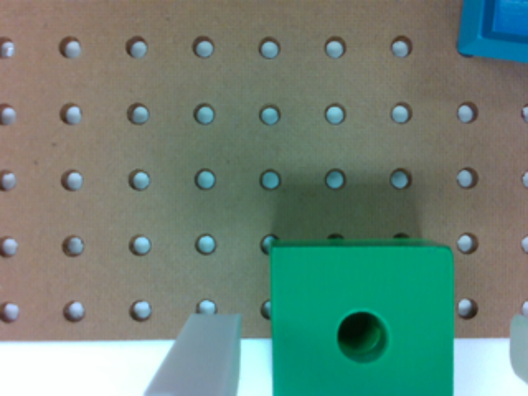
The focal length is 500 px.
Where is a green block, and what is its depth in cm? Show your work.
Position in the image: (363, 309)
Opposite edges: (273, 317), (452, 317)
Span in pixels = 452 - 273 = 179 px
Actual span ≈ 5.7 cm
Distance from the camera = focal length * actual span / span in pixels = 500 * 5.7 / 179 = 15.9 cm
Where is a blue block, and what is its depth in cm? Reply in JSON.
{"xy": [494, 25], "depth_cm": 16.3}
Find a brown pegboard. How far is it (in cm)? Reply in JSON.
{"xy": [170, 80], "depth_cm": 19.0}
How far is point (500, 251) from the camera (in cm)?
19.3
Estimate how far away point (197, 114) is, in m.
0.19
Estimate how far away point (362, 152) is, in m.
0.19
